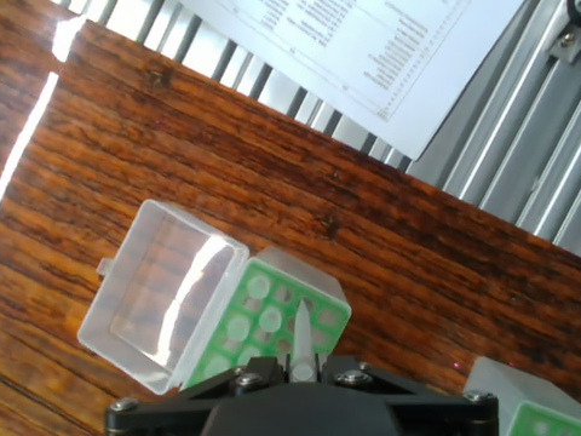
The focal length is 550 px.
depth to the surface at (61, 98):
54 cm
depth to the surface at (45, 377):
55 cm
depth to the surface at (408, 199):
53 cm
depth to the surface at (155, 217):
45 cm
